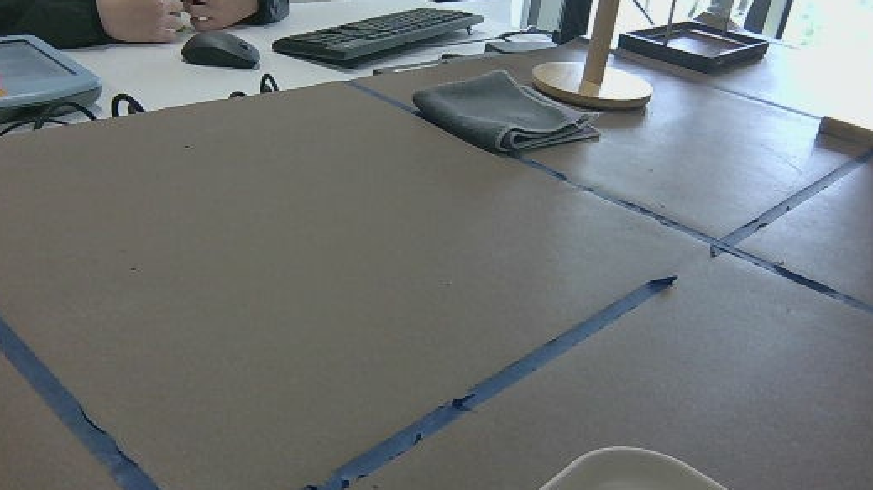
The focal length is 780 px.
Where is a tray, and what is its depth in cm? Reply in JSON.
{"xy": [700, 47], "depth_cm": 102.5}
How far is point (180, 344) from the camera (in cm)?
36.2
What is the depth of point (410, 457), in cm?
31.4
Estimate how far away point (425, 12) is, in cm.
145.9
